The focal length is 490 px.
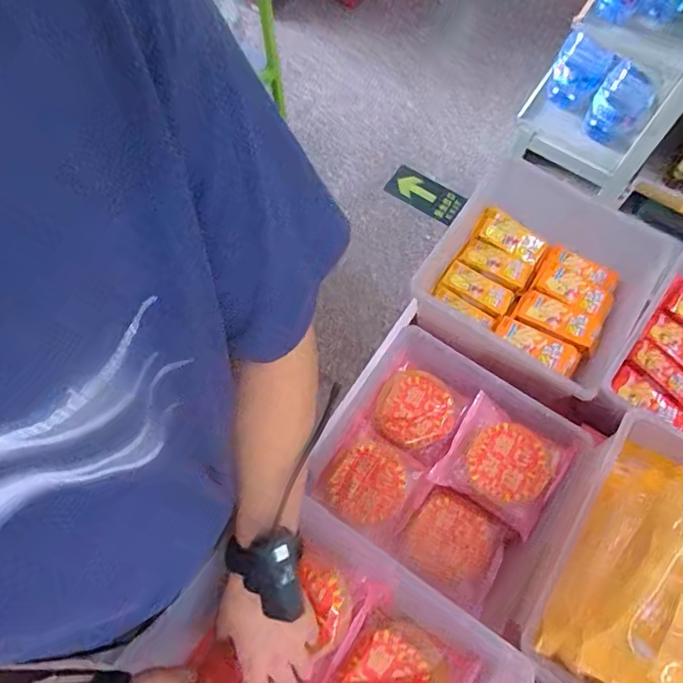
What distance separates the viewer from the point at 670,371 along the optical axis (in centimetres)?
68.8

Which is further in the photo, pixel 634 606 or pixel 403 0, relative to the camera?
pixel 403 0

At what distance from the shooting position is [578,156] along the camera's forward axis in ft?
5.524

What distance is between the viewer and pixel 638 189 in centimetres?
163.9

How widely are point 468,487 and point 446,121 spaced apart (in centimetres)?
169.7

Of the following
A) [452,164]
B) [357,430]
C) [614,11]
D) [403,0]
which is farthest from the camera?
[403,0]

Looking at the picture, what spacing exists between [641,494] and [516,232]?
0.480m

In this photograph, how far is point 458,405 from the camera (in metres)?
0.682

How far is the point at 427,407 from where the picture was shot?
2.167 feet

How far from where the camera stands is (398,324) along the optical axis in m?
0.689

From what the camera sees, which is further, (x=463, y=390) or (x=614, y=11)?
(x=614, y=11)

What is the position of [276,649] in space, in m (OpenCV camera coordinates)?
(-0.058, 0.282, 0.425)

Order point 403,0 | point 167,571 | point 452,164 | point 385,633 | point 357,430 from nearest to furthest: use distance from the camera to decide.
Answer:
point 167,571
point 385,633
point 357,430
point 452,164
point 403,0

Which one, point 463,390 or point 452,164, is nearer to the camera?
point 463,390

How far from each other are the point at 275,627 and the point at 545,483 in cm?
36.9

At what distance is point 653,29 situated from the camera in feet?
4.434

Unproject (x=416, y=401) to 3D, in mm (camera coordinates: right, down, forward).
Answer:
(106, 86, 664)

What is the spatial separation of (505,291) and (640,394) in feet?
0.830

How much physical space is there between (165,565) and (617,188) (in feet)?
5.982

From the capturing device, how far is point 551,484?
0.594 metres

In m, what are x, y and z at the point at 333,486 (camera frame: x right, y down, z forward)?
(-0.008, 0.195, 0.633)

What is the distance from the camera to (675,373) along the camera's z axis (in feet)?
2.252

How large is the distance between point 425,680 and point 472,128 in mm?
1888
